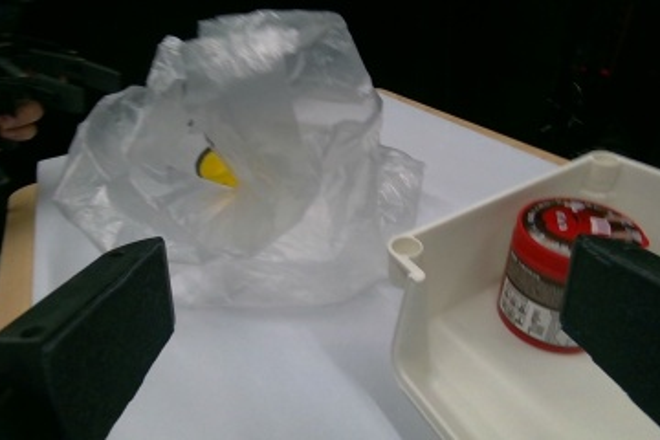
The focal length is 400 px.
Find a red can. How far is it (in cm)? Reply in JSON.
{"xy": [554, 274], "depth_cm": 21.6}
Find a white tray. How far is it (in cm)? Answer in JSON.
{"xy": [453, 365], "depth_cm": 24.3}
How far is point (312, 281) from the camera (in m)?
0.282
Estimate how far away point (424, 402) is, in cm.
20.1
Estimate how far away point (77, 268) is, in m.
0.343
